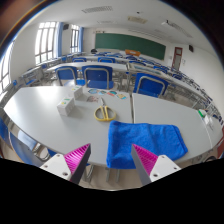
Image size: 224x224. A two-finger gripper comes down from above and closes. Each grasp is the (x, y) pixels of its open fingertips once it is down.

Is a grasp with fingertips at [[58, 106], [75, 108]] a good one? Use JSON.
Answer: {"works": true}

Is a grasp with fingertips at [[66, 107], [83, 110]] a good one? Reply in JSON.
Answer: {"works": false, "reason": "finger_hits_object"}

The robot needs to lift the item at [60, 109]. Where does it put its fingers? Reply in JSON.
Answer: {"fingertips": [[57, 109], [71, 112]]}

